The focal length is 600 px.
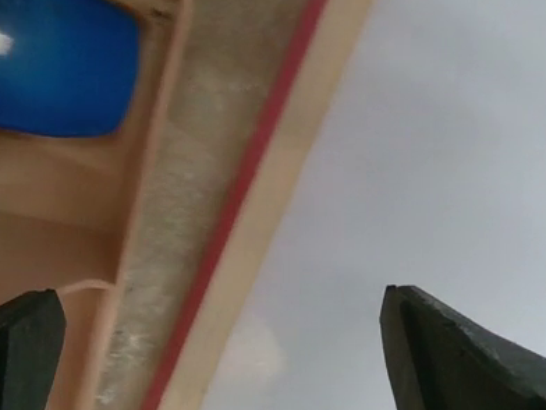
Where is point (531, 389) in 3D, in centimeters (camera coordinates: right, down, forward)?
(3.6, 2.6, 8.4)

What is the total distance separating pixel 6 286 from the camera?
5.75 inches

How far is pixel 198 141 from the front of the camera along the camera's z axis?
20.4 centimetres

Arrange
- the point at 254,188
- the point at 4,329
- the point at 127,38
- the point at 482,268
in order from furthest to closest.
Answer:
the point at 482,268, the point at 254,188, the point at 127,38, the point at 4,329

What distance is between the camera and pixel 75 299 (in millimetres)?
175

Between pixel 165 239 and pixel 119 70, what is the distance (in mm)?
67

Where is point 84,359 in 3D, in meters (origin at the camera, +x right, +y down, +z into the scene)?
(-0.056, 0.046, 0.176)

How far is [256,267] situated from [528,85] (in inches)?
4.93

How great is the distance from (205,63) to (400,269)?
112mm

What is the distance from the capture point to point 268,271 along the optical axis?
0.225 meters

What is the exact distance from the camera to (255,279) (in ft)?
0.738

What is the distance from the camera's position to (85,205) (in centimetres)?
19.7

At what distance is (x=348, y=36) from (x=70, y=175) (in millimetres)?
105

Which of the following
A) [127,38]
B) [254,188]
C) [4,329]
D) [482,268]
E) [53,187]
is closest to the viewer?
[4,329]

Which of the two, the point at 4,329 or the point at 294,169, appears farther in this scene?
the point at 294,169

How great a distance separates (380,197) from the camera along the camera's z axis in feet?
0.751

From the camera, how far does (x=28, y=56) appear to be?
15.7 cm

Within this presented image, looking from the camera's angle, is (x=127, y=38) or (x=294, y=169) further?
(x=294, y=169)

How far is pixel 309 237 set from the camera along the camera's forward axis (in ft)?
0.741

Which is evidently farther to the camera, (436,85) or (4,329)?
(436,85)

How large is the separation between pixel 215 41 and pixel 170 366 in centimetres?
12.0

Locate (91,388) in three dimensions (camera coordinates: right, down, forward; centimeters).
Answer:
(-5.4, 5.4, 17.6)

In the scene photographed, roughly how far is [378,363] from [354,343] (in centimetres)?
1.6
